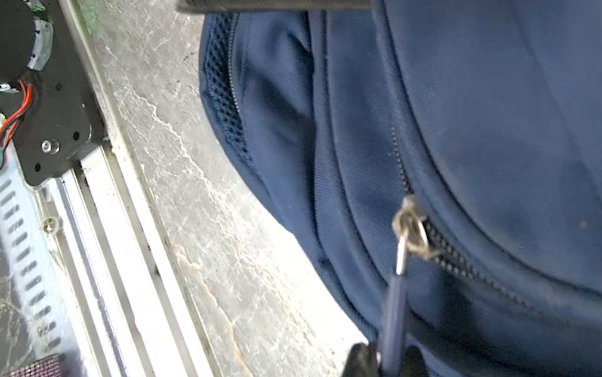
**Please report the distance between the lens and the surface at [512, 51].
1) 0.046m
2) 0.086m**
2) 0.086m

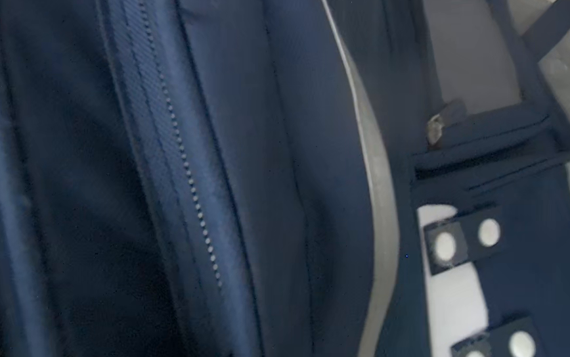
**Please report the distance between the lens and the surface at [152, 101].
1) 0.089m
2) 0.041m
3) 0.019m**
1) 0.089m

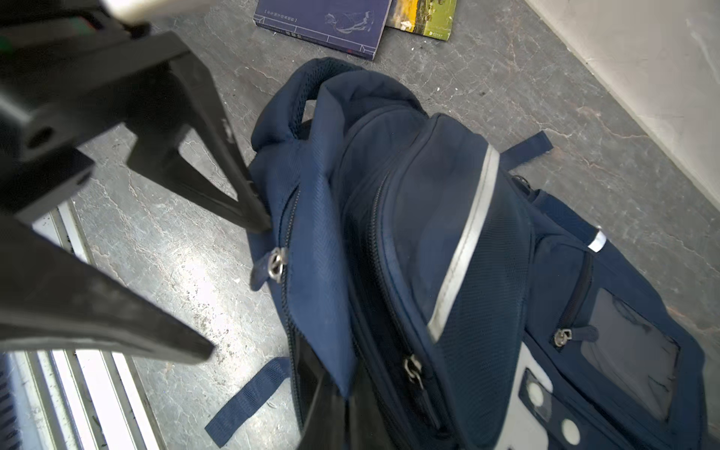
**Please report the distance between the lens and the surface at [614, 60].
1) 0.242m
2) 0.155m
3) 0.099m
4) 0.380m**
4) 0.380m

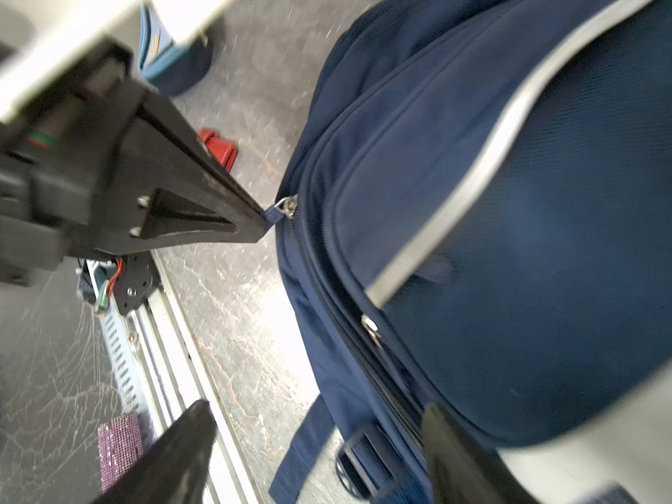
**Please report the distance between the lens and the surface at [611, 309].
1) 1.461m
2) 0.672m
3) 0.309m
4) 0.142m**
4) 0.142m

